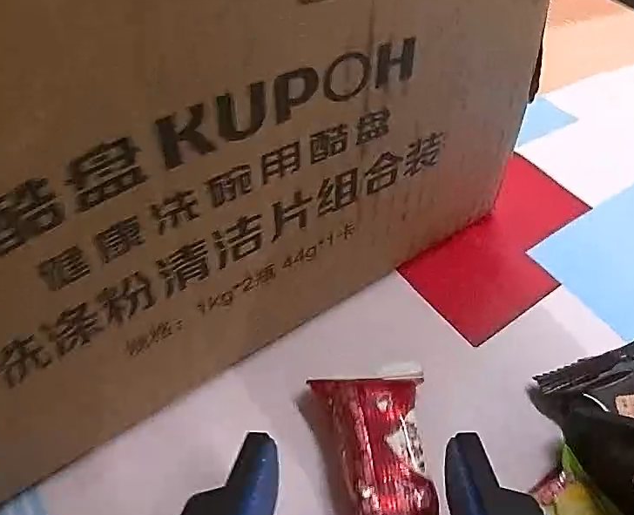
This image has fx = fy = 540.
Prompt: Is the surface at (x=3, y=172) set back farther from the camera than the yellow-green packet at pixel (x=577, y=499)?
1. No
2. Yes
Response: 1. No

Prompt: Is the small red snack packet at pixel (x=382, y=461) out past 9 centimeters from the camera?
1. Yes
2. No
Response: 1. Yes

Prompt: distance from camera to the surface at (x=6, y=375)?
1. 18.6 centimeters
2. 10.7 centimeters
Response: 2. 10.7 centimeters

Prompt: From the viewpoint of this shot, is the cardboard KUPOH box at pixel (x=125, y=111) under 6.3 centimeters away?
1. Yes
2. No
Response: 2. No

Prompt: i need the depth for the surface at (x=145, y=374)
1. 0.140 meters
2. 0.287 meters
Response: 1. 0.140 meters

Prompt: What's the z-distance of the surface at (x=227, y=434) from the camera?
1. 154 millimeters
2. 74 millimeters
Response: 1. 154 millimeters

